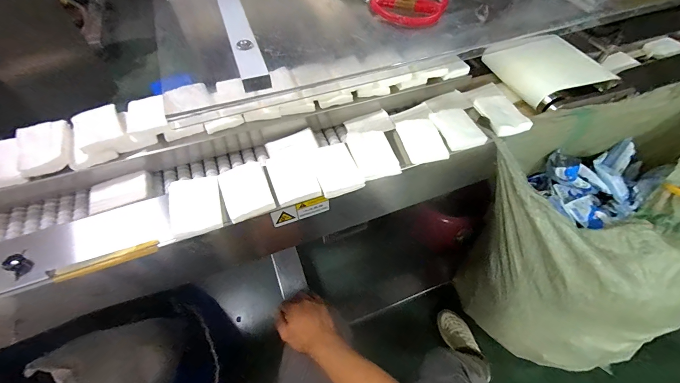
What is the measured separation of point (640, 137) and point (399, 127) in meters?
0.800

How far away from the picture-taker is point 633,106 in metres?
0.713

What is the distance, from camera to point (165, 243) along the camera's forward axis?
462mm

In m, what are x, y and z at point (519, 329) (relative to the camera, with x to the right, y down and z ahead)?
(0.544, 0.417, 0.924)

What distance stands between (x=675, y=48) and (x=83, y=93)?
5.758 ft

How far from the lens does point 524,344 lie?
0.966 meters

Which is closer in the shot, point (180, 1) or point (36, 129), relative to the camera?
point (36, 129)

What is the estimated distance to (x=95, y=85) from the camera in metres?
0.979

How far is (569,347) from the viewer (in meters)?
0.848

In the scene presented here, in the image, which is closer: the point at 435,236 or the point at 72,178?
the point at 72,178

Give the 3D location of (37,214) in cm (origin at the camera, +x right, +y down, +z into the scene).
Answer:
(-54.5, 4.1, 54.8)

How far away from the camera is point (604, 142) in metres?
0.858

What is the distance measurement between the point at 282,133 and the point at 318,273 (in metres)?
0.825

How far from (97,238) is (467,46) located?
1.970 ft

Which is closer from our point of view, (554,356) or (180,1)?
(180,1)

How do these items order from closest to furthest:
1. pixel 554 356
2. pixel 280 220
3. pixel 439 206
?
1. pixel 280 220
2. pixel 554 356
3. pixel 439 206

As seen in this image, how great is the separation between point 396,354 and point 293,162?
1.020 metres

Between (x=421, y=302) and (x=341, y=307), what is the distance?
0.345 meters

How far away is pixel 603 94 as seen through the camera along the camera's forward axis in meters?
0.675

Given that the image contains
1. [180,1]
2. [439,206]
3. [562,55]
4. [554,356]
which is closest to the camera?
[180,1]

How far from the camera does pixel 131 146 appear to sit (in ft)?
1.845

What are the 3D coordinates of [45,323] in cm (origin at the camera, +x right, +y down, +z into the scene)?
(-47.7, 21.3, 49.4)

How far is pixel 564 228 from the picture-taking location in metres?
0.639
